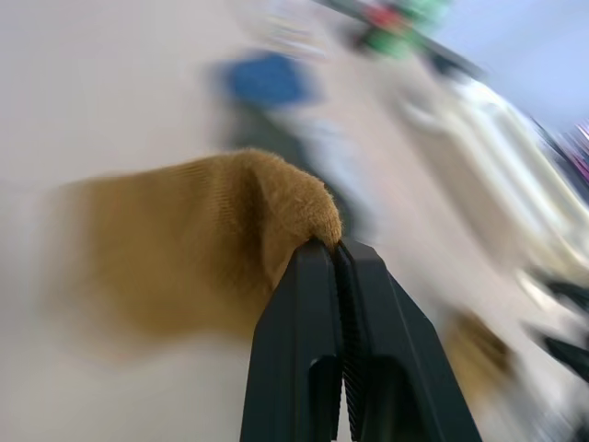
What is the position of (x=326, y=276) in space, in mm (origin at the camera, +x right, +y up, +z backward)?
(7, -11, -74)

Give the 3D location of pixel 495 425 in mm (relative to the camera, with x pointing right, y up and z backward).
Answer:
(208, -210, -368)

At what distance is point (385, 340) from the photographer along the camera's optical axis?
61 millimetres

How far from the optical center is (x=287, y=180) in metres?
0.097

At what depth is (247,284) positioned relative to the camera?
116 millimetres

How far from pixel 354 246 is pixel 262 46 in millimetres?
428

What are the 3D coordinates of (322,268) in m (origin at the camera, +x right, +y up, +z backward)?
(0.006, -0.010, -0.076)

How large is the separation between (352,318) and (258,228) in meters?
0.048

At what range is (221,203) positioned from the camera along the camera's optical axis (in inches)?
4.28

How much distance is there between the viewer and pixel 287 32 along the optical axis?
491 millimetres

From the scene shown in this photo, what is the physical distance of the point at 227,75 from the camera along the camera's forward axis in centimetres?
38.0

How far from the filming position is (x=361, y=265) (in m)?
0.077

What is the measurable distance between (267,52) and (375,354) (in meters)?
0.450

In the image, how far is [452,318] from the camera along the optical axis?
41.1cm

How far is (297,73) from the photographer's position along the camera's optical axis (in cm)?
45.0
